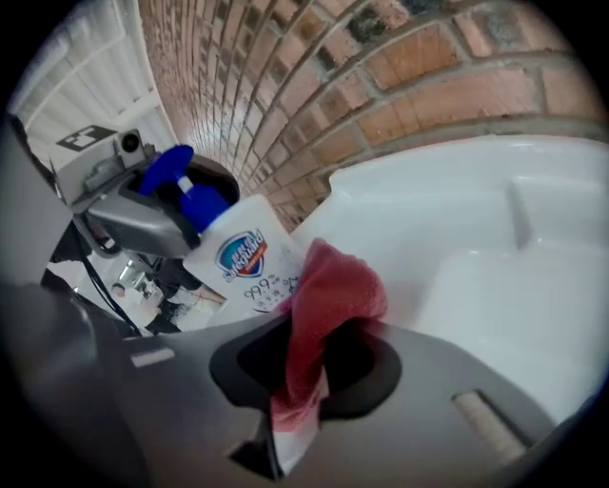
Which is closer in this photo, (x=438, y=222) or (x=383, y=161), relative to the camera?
(x=438, y=222)

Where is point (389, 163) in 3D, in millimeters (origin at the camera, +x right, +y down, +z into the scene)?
(127, -115, 185)

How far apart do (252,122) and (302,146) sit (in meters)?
0.196

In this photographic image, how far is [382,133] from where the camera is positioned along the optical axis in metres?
0.170

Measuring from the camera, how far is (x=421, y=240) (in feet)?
0.430

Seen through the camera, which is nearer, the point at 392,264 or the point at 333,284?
the point at 333,284

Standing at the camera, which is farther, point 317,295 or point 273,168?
point 273,168

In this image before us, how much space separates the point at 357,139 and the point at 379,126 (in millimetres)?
46

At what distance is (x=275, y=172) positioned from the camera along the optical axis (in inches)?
18.55

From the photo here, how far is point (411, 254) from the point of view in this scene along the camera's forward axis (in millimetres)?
131

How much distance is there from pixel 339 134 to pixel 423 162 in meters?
0.149

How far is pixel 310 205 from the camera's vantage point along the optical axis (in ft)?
1.562

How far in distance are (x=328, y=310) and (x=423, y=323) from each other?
0.294 ft

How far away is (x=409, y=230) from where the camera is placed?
146 mm

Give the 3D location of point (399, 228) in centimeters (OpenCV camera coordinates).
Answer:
(11.3, -1.4, 15.7)

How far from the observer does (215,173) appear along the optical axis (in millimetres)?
102

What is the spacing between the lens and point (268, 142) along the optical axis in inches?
14.40

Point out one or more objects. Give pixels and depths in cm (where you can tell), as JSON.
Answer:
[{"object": "dispenser", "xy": [243, 262]}, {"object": "bunched red cloth", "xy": [331, 299], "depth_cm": 7.7}]
